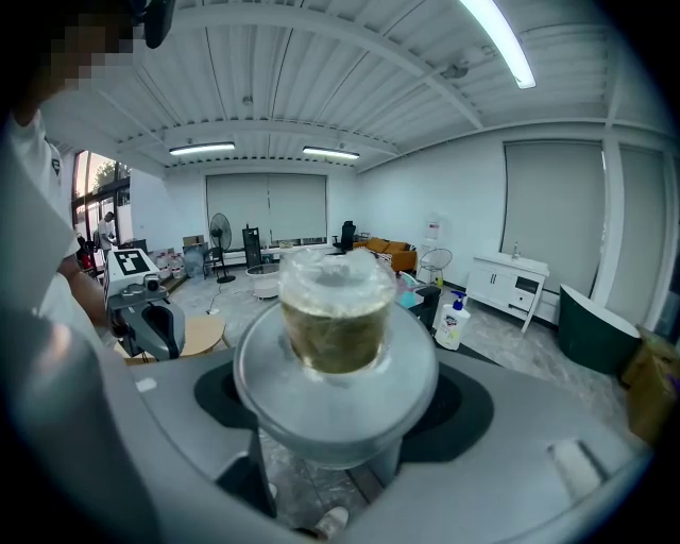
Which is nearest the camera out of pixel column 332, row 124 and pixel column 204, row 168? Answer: pixel column 332, row 124
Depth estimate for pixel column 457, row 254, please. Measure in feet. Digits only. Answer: 8.5
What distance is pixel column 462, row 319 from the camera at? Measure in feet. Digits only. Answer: 1.4
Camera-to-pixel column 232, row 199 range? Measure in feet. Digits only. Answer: 12.6
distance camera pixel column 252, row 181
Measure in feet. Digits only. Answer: 12.9
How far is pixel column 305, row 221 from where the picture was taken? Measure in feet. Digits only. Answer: 16.2
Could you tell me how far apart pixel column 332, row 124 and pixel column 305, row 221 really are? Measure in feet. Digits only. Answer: 9.8
